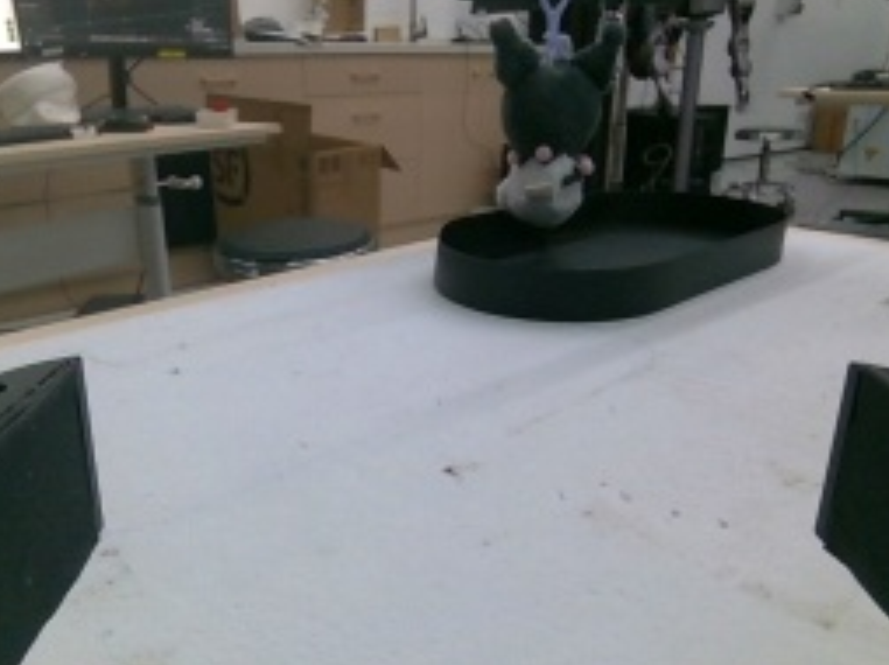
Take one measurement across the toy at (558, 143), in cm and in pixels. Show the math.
Physical size ≈ 11.4 cm
Opposite edges: (558, 43), (558, 222)
Size in pixels = 222 − 43 = 179 px
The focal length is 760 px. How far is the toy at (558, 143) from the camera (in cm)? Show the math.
Distance from the camera = focal length × physical size / size in pixels = 760 × 11.4 / 179 = 48.4 cm
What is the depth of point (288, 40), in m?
2.791
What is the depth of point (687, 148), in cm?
347.9
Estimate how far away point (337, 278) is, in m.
0.504
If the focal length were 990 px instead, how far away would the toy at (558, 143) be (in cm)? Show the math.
Distance from the camera = focal length × physical size / size in pixels = 990 × 11.4 / 179 = 63.1 cm
